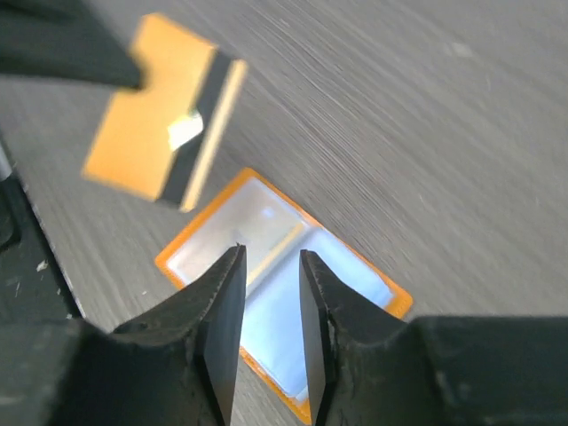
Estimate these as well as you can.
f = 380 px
(1) How far does the camera sit from the spot at pixel (159, 19)? Round it.
Solution: 19 centimetres from the camera.
(2) What distance separates the spot at pixel (82, 194) from the camera? Round it.
Solution: I'd estimate 32 centimetres.
(3) Does the camera see the spot at pixel (414, 302) at a greater distance than the spot at pixel (290, 94)?
Solution: no
(4) Can you tell how far the spot at pixel (530, 138) is from the camera? Round it.
Solution: Roughly 29 centimetres from the viewpoint.
(5) The spot at pixel (520, 344) nearer to the lens than the spot at pixel (89, 303)?
Solution: yes
